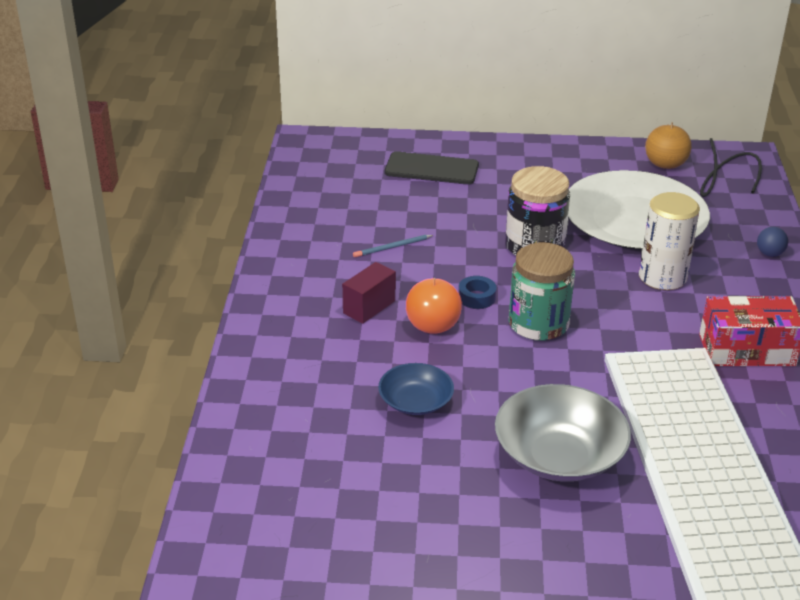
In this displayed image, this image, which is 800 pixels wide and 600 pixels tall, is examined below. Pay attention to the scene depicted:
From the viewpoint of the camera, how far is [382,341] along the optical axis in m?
1.579

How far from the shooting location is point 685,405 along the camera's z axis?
1.458m

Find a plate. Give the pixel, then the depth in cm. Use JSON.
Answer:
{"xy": [623, 204], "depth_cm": 184.3}

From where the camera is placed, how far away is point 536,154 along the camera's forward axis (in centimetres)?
197.0

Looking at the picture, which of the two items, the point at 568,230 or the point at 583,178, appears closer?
the point at 568,230

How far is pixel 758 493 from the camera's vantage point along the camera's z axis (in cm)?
134.3

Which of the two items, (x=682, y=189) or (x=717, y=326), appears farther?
(x=682, y=189)

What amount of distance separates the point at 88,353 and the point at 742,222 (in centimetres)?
175.7

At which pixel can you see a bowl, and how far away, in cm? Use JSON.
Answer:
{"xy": [562, 432], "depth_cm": 143.7}

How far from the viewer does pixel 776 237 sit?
1713 mm

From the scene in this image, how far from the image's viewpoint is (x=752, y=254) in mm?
1746

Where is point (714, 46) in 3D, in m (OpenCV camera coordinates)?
(0.524, -0.423, 2.039)

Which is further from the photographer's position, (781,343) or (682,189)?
(682,189)

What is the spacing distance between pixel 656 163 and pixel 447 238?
38.5cm

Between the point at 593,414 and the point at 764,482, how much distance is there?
20.5 centimetres

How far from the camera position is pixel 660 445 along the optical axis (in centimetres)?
140.2

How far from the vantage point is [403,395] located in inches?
58.58

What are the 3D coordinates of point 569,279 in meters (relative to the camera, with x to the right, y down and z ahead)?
(0.213, -0.026, 1.539)

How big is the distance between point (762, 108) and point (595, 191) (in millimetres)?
438
